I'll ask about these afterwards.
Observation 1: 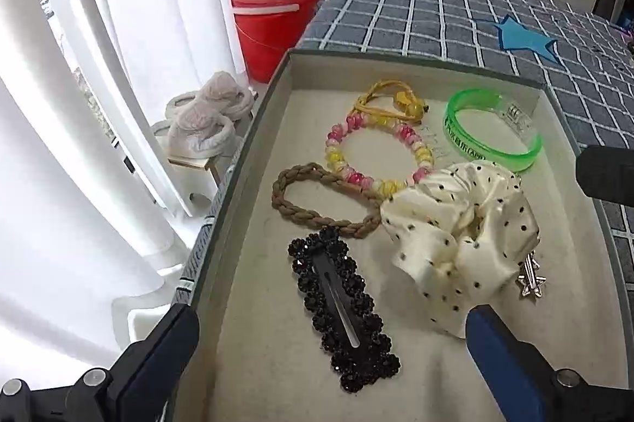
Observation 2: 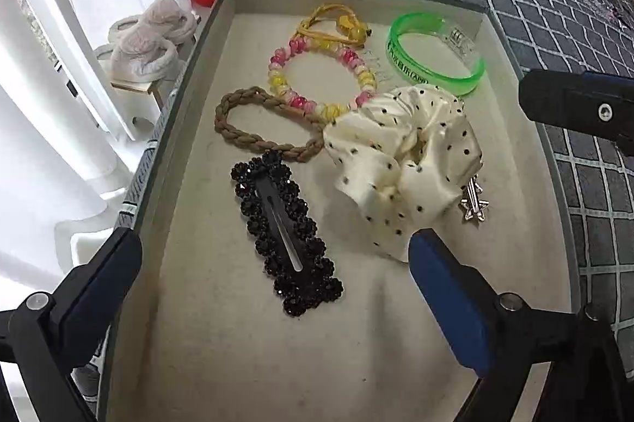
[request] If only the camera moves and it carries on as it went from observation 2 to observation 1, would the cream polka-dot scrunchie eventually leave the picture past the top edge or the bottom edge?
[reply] the bottom edge
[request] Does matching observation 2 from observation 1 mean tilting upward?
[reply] no
